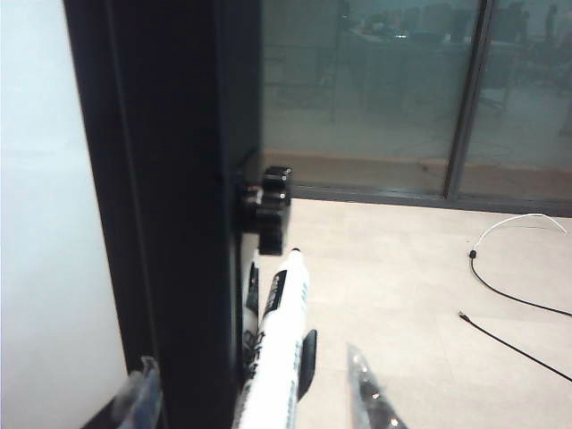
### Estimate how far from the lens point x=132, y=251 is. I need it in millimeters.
Approximately 97mm.

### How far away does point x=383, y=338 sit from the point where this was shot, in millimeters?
The camera is 1309mm from point x=383, y=338.

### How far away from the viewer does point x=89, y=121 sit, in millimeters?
Somewhere near 87mm.

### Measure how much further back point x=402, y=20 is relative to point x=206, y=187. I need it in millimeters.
Approximately 1761mm.

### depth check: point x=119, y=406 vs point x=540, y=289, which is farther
Point x=540, y=289 is more distant.

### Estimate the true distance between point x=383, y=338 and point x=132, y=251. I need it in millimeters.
The distance is about 1317mm.

